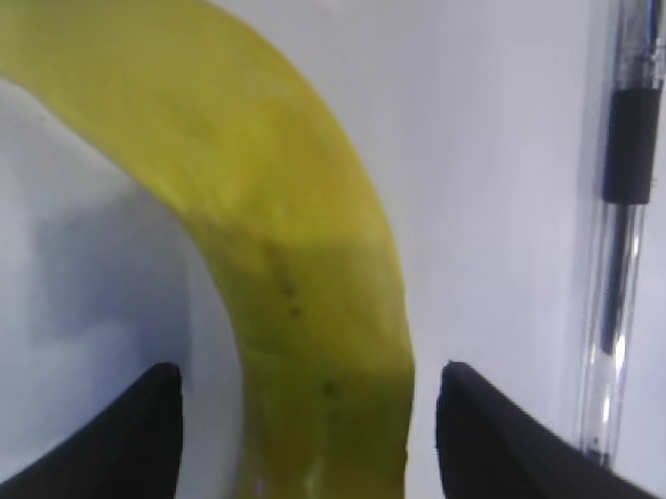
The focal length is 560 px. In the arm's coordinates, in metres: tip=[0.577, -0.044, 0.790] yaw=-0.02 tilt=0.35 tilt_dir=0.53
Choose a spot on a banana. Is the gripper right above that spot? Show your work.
Banana: at (306, 336)
Spot straight below the gripper: (311, 403)
Gap right in the picture ~ -0.006 m
Gap up in the picture ~ 0.021 m
Picture right, in the arm's axes = (cos(yaw), sin(yaw)) = (cos(-0.02), sin(-0.02)) = (1.000, -0.020)
Picture up, in the arm's axes = (-sin(yaw), cos(yaw)) = (0.020, 1.000)
Move = gap right * picture right + gap up * picture up = -0.006 * (1.000, -0.020) + 0.021 * (0.020, 1.000) = (-0.006, 0.021) m
New position = tip + move = (0.577, -0.044) + (-0.006, 0.021) = (0.571, -0.023) m
Distance to move = sqrt((-0.006)**2 + 0.021**2) = 0.022 m
Lined up (within 0.02 m)? 0.022 >= 0.02, so no
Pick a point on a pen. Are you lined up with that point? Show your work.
Pen: at (639, 56)
Spot straight below the gripper: (311, 403)
Gap right in the picture ~ 0.094 m
Gap up in the picture ~ 0.078 m
Picture right, in the arm's axes = (cos(yaw), sin(yaw)) = (cos(-0.02), sin(-0.02)) = (1.000, -0.020)
Picture up, in the arm's axes = (-sin(yaw), cos(yaw)) = (0.020, 1.000)
Move = gap right * picture right + gap up * picture up = 0.094 * (1.000, -0.020) + 0.078 * (0.020, 1.000) = (0.096, 0.076) m
New position = tip + move = (0.577, -0.044) + (0.096, 0.076) = (0.673, 0.032) m
Distance to move = sqrt(0.096**2 + 0.076**2) = 0.122 m
Lined up (within 0.02 m)? 0.122 >= 0.02, so no
